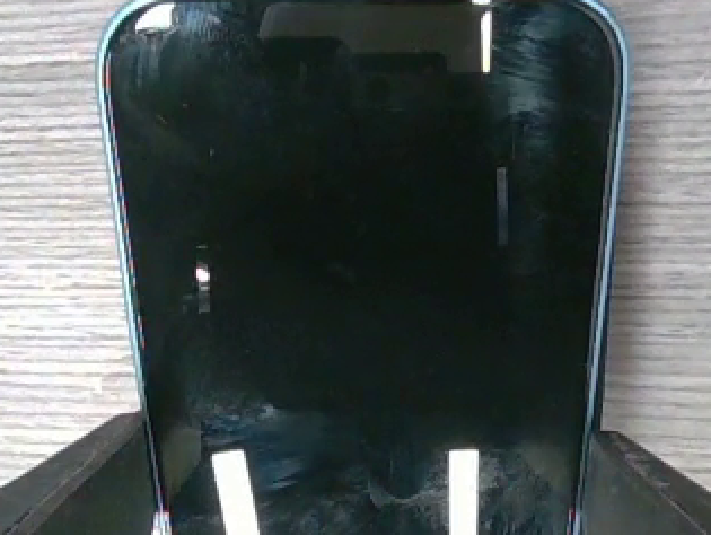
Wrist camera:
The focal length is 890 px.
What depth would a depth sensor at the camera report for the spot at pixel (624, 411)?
15.6 centimetres
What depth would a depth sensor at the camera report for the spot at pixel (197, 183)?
13.5 centimetres
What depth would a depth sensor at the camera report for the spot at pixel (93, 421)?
18.3 centimetres
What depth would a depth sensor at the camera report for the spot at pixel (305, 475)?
14.6 centimetres
